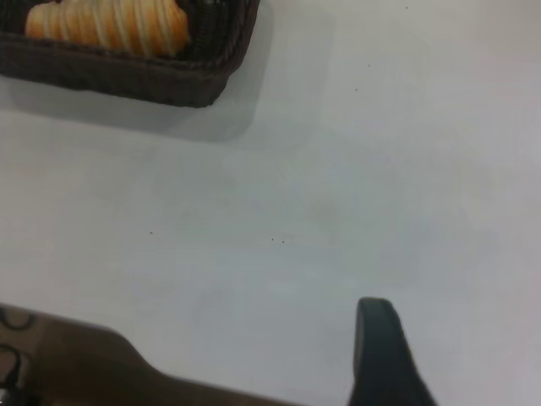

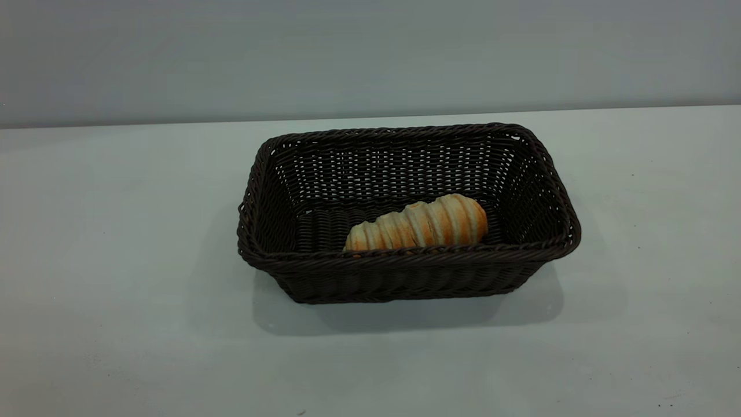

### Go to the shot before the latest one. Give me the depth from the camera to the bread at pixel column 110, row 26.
about 49.0 cm

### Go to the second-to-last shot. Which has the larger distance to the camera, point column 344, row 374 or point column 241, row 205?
point column 241, row 205

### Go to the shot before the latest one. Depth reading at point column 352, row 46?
about 56.6 cm

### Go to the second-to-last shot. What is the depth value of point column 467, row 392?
about 40.3 cm

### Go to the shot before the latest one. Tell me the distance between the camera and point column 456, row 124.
about 51.9 cm

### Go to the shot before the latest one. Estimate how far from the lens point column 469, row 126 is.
about 51.8 cm

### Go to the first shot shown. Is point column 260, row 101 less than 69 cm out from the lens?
yes

